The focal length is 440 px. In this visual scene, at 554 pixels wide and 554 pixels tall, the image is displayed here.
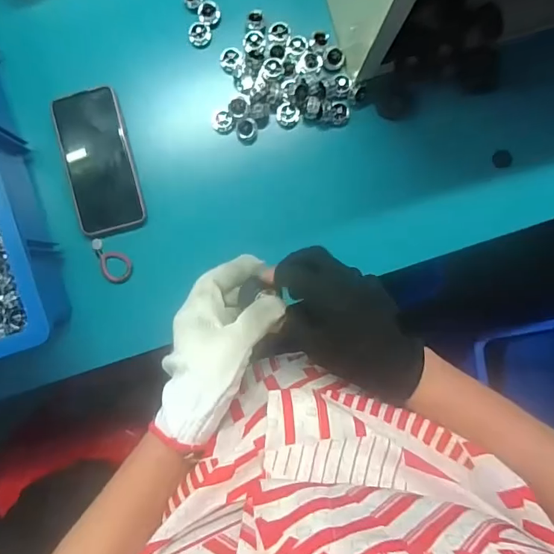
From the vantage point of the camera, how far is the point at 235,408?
377 mm

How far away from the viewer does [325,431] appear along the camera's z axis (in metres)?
0.322

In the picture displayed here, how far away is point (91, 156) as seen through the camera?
50.8 cm

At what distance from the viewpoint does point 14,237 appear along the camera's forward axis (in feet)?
1.336

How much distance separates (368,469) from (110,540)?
19.0 centimetres

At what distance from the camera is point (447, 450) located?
0.336 meters

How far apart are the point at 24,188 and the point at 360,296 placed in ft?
1.382

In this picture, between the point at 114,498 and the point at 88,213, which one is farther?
the point at 88,213

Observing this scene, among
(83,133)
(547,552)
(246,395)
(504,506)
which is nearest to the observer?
(547,552)

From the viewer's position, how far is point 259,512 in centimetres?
24.4

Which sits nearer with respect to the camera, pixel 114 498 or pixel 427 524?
pixel 427 524

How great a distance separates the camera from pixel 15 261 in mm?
404

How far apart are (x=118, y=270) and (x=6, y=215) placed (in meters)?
0.141

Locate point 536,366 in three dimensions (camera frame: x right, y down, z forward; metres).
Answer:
(0.529, 0.181, 0.965)

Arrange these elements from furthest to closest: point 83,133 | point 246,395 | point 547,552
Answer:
point 83,133, point 246,395, point 547,552

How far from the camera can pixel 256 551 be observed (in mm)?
223

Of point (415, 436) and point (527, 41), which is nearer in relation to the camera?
point (415, 436)

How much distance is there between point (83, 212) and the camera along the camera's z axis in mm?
512

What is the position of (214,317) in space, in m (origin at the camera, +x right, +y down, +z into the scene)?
(-0.051, 0.032, 0.355)

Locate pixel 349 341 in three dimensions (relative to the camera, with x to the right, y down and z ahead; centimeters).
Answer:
(5.3, 4.7, 33.6)

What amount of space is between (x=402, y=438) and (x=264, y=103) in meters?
0.387

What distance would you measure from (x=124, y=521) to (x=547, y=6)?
79.6 cm

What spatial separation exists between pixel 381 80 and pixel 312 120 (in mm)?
92
